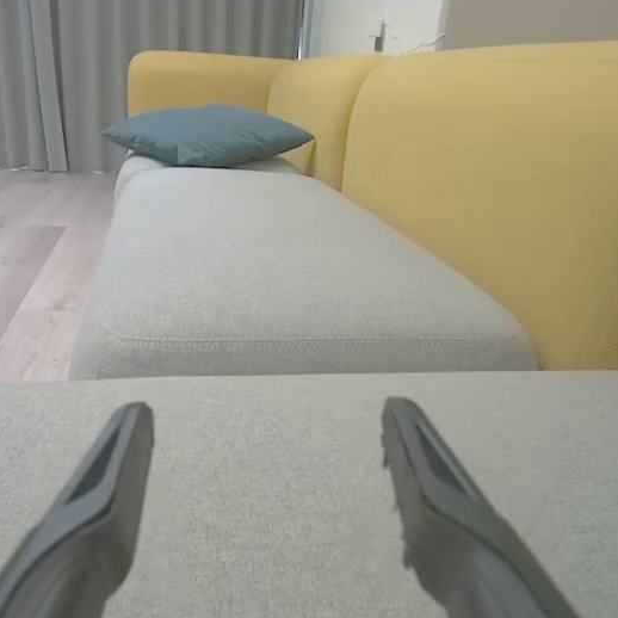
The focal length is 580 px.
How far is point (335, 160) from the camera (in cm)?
168.8
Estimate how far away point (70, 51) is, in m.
3.299
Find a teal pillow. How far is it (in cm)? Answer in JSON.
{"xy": [218, 135], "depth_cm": 166.1}
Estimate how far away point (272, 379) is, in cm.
48.5
